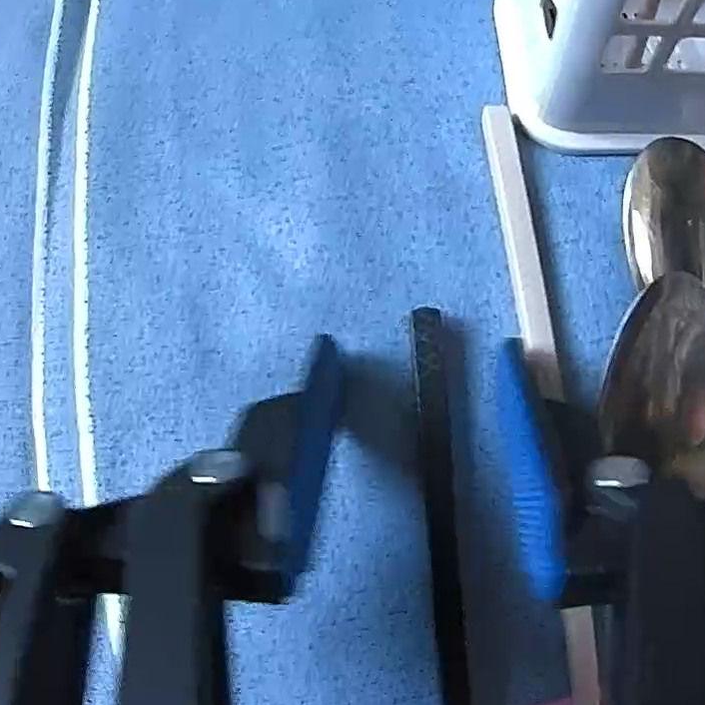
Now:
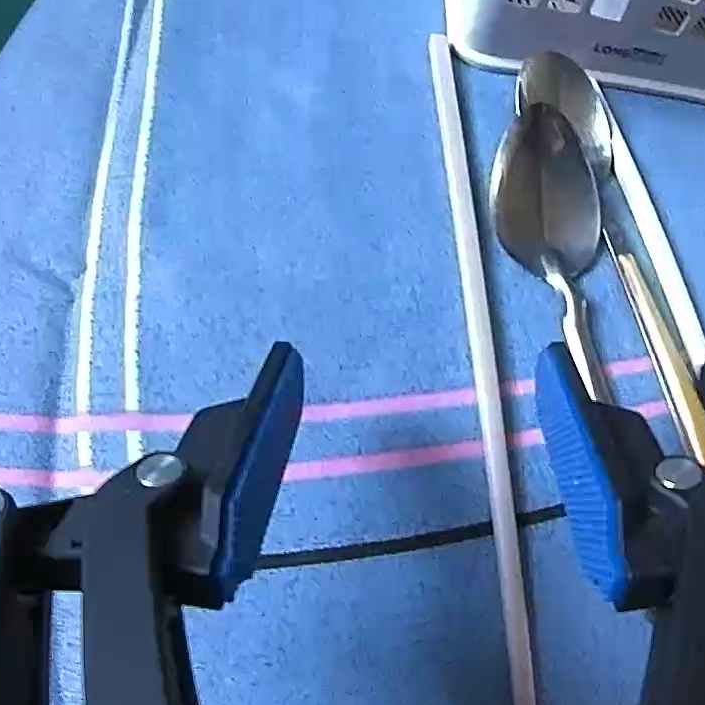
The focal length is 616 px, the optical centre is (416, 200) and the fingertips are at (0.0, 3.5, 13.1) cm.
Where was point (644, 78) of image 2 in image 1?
out of view
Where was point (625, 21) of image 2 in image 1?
out of view
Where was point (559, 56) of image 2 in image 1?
[680, 148]
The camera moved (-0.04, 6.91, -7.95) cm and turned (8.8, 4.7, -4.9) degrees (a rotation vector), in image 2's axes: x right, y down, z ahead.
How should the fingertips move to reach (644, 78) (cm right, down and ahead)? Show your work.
Match in image 1: out of view, so can't triangulate
Estimated depth: about 25.4 cm
Right of the camera: about 10.0 cm
Down from the camera: about -5.4 cm
From the fingertips = (right, down, depth) - fingertips = (10.0, -5.4, 25.4) - (0.0, 3.5, 13.1) = (10.0, -8.9, 12.3) cm
Between the fingers? no
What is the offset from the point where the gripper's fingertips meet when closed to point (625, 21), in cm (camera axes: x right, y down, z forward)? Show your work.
Match in image 1: out of view, so can't triangulate
Estimated depth: about 22.8 cm
Right of the camera: about 8.3 cm
Down from the camera: about -7.1 cm
From the fingertips = (right, down, depth) - fingertips = (8.3, -7.1, 22.8) - (0.0, 3.5, 13.1) = (8.3, -10.6, 9.7) cm
Between the fingers? no
